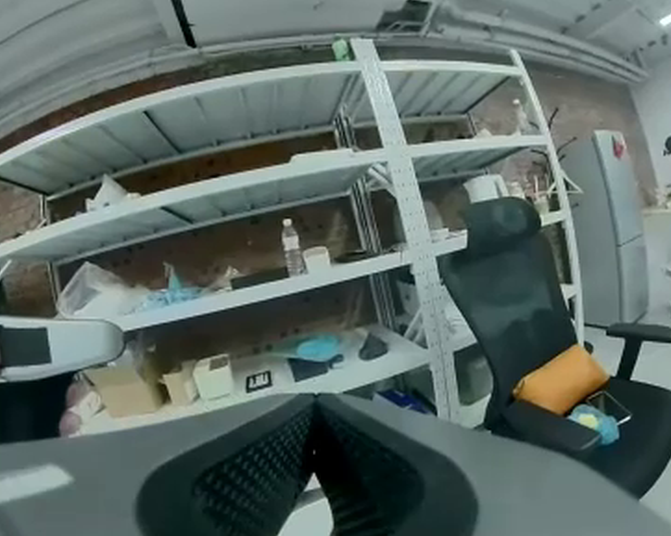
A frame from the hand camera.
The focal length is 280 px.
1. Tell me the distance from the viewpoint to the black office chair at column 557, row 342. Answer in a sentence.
The black office chair at column 557, row 342 sits about 2.7 feet away.
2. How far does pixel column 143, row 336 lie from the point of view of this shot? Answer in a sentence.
It's about 3.6 feet away.
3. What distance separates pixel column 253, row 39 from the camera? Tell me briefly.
About 4.5 feet.
